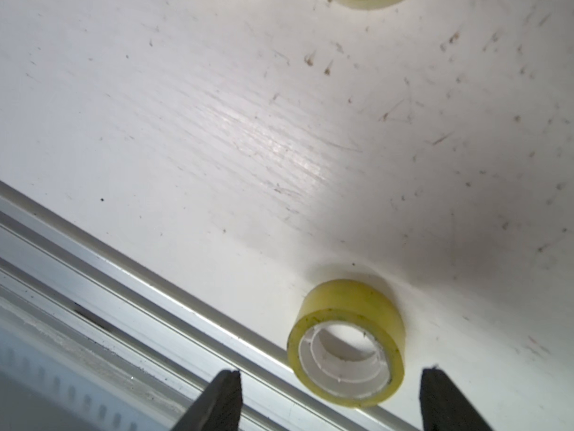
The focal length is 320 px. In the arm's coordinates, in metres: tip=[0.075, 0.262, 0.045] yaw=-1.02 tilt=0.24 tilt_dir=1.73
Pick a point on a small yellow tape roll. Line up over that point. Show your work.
Small yellow tape roll: at (353, 377)
Spot straight below the gripper: (341, 331)
Offset right in the image ≈ 0.004 m
Offset up in the image ≈ -0.027 m
Image right, in the arm's axes = (cos(yaw), sin(yaw)) = (cos(-1.02), sin(-1.02)) = (0.523, -0.852)
Image up, in the arm's axes = (-sin(yaw), cos(yaw)) = (0.852, 0.523)
Move = offset right * image right + offset up * image up = 0.004 * (0.523, -0.852) + (-0.027) * (0.852, 0.523) = (-0.021, -0.018) m
Target = tip + move = (0.075, 0.262) + (-0.021, -0.018) = (0.054, 0.244) m
Distance to move = sqrt((-0.021)^2 + (-0.018)^2) = 0.028 m
Lined up already (within 0.02 m)? 0.028 >= 0.02, so no
